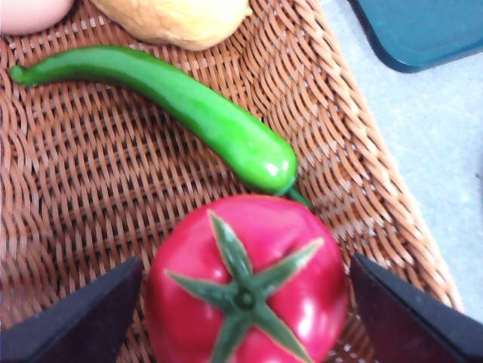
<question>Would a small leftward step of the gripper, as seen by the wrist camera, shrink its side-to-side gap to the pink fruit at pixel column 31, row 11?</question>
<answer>Yes.</answer>
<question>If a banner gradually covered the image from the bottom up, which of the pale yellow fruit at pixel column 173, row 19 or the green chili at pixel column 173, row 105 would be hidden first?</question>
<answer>The green chili.</answer>
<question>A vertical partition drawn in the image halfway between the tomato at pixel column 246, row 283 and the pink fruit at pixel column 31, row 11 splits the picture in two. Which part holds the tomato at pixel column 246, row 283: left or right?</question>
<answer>Right.</answer>
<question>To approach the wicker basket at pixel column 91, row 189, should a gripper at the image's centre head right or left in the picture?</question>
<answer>Left.</answer>
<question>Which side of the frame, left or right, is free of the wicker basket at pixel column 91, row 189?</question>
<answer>Right.</answer>
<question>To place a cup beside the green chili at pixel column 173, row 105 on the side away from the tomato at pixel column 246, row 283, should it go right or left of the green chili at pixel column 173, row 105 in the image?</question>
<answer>Left.</answer>
